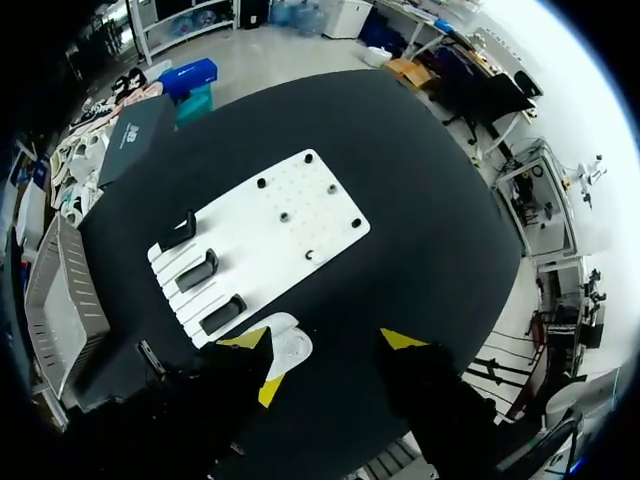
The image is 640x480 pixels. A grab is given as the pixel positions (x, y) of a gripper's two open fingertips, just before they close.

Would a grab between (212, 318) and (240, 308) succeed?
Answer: No

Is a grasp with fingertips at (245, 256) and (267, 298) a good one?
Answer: No

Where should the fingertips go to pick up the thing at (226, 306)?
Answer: [[217, 299], [236, 327]]

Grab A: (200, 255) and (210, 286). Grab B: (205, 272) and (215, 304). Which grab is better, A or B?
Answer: A

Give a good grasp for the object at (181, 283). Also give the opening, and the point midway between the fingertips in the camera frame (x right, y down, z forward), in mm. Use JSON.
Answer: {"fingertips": [[194, 259], [211, 287]], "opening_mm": 44, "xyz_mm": [-155, 28, 236]}

